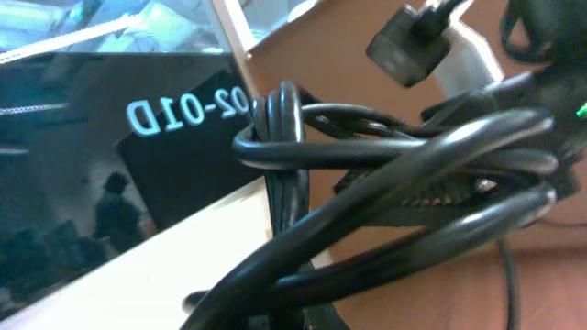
(1) How far into the scene is the point at <25, 201>, counting from the camera? Roughly is fine. Tell me briefly.
Solution: About 51 cm from the camera.
(2) How far apart, point to point, are the point at <105, 285> and the point at <491, 28>? Roughly is fine. Tell me briefly.
Solution: About 90 cm apart.
(3) Which is at less depth: the point at <160, 153> or the point at <105, 285>? Answer in a sentence.
Solution: It's the point at <105, 285>.
